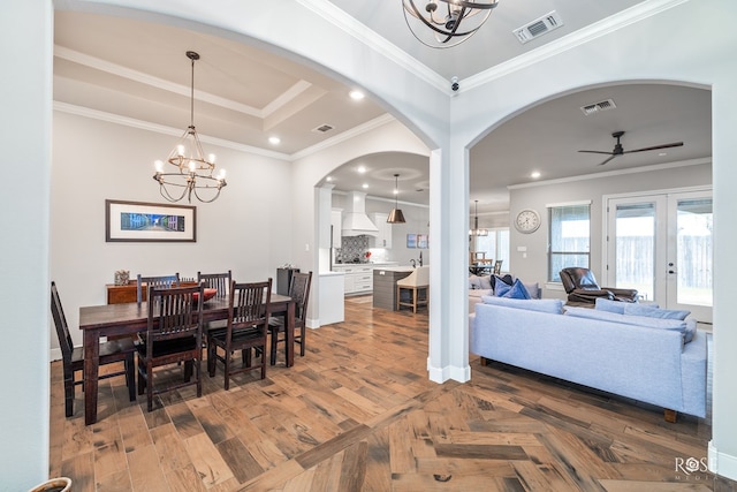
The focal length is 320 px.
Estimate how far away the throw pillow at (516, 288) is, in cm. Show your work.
Edge pixels: (502, 296), (531, 296)
Physical size ≈ 36.9 cm
Size in the image = 531 − 502 = 29 px
Depth = focal length × physical size / size in the image = 320 × 36.9 / 29 = 407.2 cm
